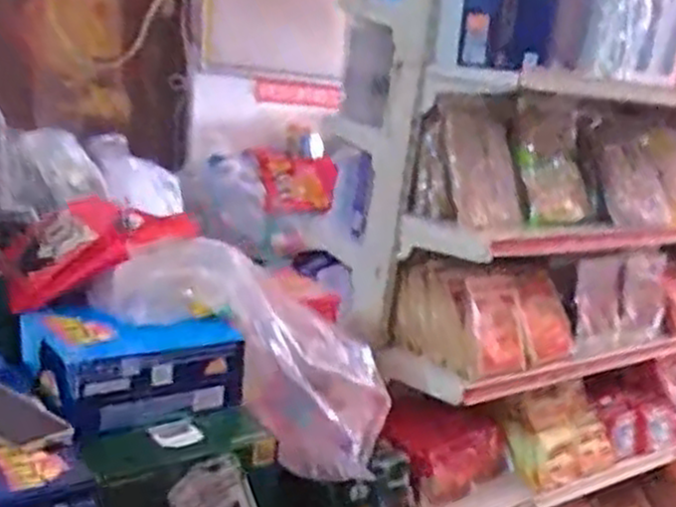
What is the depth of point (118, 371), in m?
1.095
